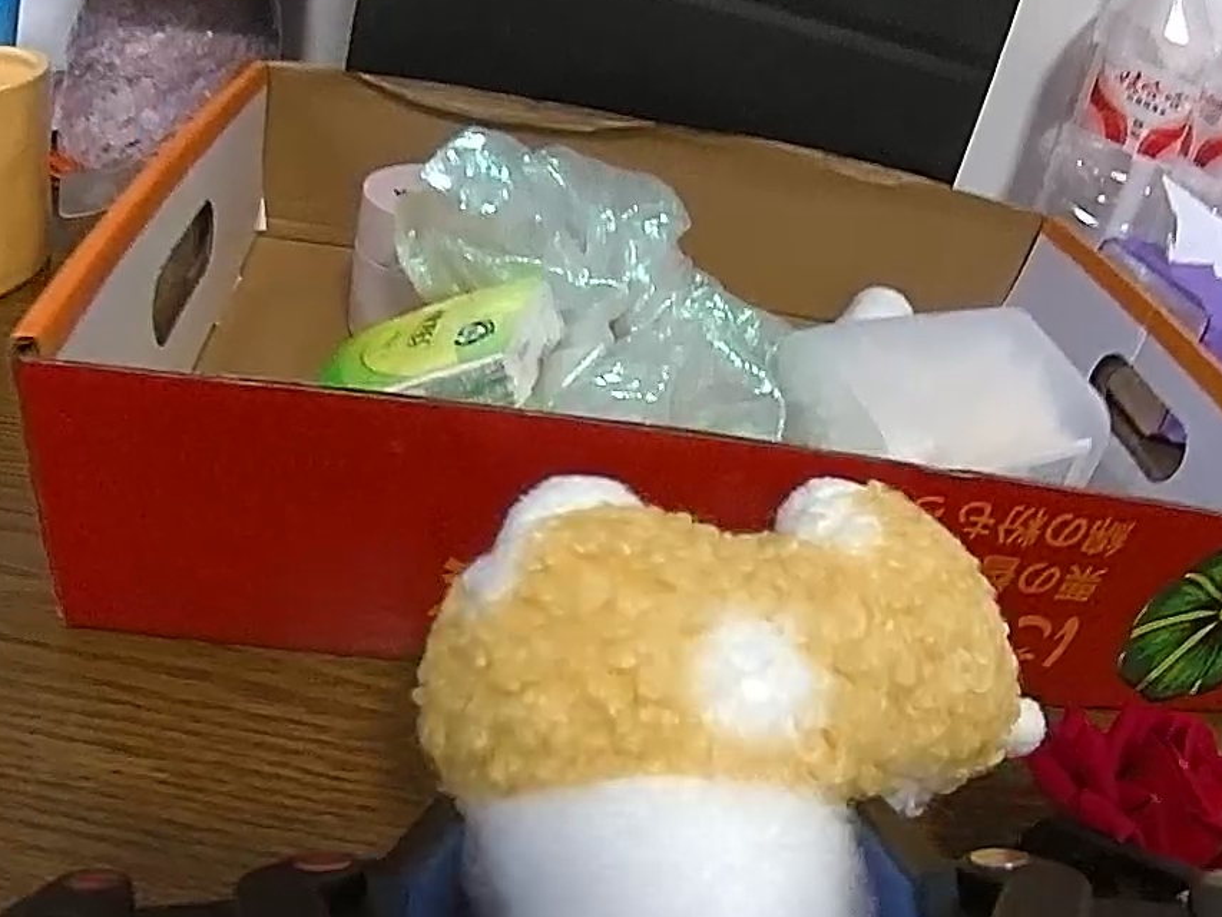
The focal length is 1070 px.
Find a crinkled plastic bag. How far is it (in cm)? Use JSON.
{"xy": [662, 341], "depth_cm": 28.4}
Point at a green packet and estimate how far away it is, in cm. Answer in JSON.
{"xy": [472, 348], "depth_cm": 26.1}
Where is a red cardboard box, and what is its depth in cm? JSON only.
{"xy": [225, 497], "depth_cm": 19.8}
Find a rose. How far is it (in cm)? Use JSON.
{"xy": [1148, 781], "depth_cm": 18.5}
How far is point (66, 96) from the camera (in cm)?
40.5
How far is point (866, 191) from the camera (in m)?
0.410
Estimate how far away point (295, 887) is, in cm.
9.6
